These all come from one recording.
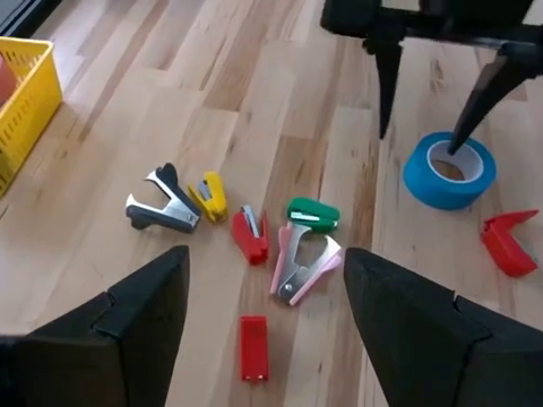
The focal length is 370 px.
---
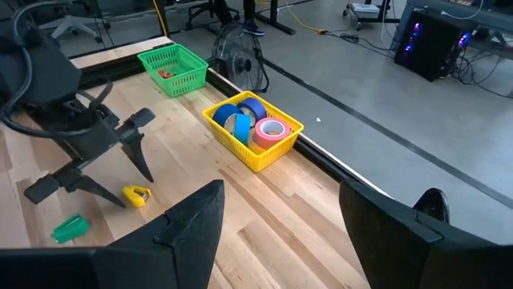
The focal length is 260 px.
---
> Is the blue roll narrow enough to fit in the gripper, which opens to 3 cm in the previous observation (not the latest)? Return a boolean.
False
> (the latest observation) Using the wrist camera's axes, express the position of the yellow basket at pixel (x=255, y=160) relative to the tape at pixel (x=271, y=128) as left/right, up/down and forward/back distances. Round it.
3 cm left, 5 cm down, 4 cm back
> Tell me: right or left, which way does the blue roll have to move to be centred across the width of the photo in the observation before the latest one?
Left
